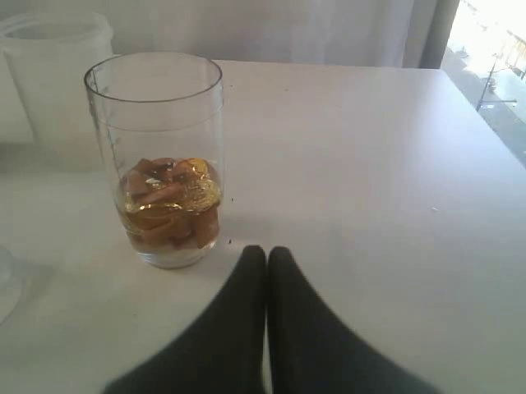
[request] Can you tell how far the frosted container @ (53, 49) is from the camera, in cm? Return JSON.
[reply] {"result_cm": 35.7}
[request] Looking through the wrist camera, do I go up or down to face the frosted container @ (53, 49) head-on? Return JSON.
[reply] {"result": "up"}
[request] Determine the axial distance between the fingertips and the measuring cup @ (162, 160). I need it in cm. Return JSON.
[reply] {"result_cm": 15.2}
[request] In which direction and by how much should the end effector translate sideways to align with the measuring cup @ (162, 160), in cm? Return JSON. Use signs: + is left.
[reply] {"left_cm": 6.5}
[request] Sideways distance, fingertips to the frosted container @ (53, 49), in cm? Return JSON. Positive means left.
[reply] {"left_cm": 18.0}
